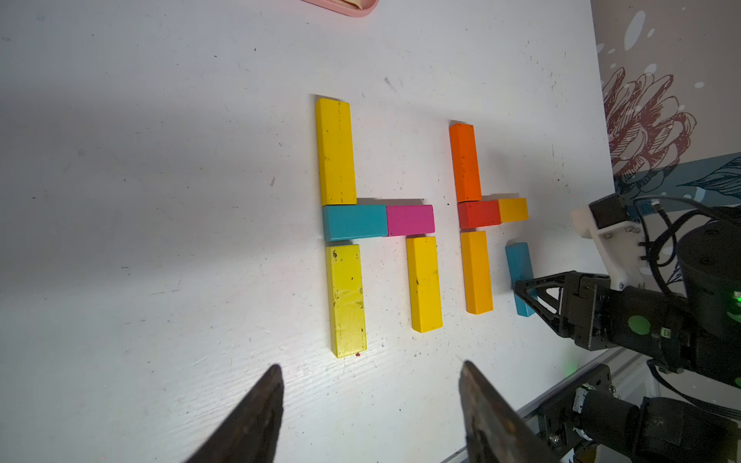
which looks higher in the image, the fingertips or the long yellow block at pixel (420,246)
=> the long yellow block at pixel (420,246)
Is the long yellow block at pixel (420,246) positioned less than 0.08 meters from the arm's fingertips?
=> no
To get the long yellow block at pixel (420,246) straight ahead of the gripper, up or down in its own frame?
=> down
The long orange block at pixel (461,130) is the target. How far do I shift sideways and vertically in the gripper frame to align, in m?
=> 0.112 meters to the right; 0.044 meters up
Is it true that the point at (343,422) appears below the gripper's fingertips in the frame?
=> yes
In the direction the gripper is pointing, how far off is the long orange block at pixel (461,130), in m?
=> 0.266 meters
